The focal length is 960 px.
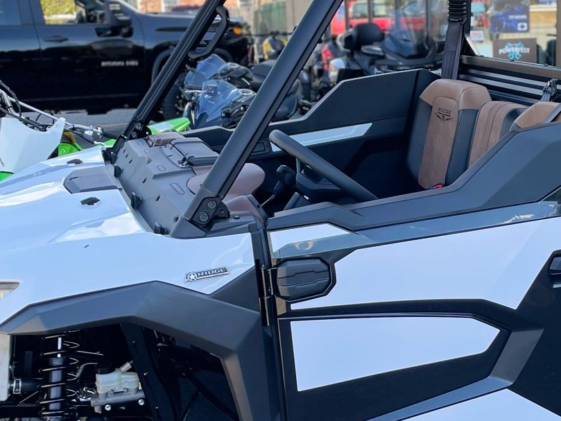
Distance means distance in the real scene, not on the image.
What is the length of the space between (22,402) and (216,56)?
682 cm

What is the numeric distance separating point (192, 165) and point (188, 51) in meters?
0.66

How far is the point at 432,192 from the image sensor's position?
2.65 metres

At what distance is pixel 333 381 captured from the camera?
8.50 feet

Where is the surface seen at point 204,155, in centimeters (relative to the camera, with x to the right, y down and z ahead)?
(-24, -18, 324)

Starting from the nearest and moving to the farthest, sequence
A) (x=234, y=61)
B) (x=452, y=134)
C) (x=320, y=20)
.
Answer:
(x=320, y=20), (x=452, y=134), (x=234, y=61)

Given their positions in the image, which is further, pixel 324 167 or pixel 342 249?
pixel 324 167

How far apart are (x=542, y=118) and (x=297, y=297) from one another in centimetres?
108

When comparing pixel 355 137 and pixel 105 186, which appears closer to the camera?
pixel 105 186

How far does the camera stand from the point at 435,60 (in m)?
4.56

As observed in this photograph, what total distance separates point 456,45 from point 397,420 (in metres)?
2.16

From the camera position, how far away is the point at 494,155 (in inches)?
105

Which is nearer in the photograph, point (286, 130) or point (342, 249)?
point (342, 249)

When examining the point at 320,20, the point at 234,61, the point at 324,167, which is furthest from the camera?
the point at 234,61

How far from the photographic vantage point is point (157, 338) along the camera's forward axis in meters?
2.80

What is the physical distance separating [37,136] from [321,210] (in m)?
3.75

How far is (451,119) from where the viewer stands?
3789 mm

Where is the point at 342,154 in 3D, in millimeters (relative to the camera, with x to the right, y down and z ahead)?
(269, -238, 4136)

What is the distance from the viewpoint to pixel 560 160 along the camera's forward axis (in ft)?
8.64

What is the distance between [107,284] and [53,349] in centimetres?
48

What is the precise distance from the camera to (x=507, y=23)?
12.8 metres

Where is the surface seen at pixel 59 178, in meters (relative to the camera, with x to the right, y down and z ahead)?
(-0.73, -0.10, 3.40)

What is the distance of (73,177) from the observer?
10.9 feet
